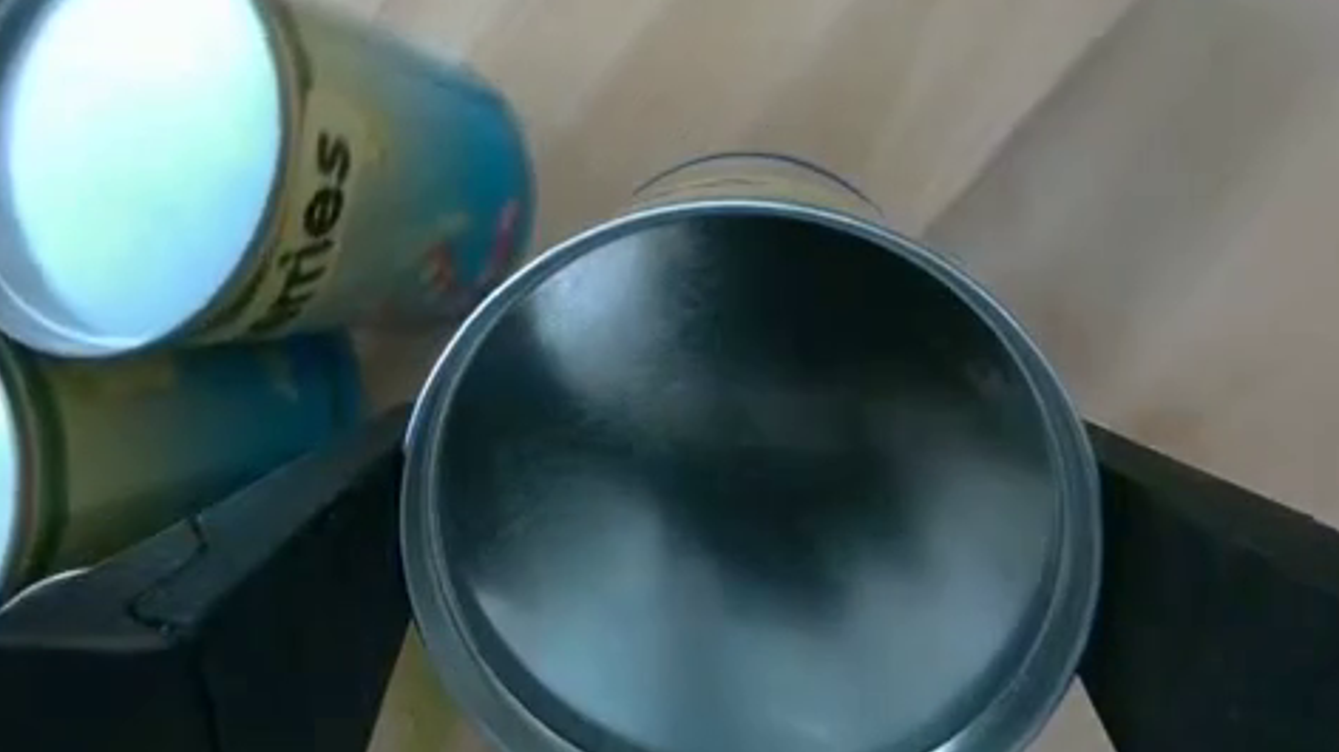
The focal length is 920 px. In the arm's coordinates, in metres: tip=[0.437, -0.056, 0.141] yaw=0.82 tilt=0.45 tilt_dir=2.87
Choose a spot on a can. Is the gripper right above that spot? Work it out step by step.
Can: at (747, 486)
Spot straight below the gripper: (725, 444)
Gap right in the picture: about 0.005 m
Gap up in the picture: about -0.002 m
Picture right, in the arm's axes = (cos(yaw), sin(yaw)) = (cos(0.82), sin(0.82)) = (0.682, 0.731)
Picture up, in the arm's axes = (-sin(yaw), cos(yaw)) = (-0.731, 0.682)
Move = gap right * picture right + gap up * picture up = 0.005 * (0.682, 0.731) + (-0.002) * (-0.731, 0.682) = (0.005, 0.002) m
Goal = tip + move = (0.437, -0.056) + (0.005, 0.002) = (0.442, -0.054) m
Distance to move = sqrt(0.005^2 + 0.002^2) = 0.005 m
Lined up (within 0.02 m)? 0.005 < 0.02, so yes
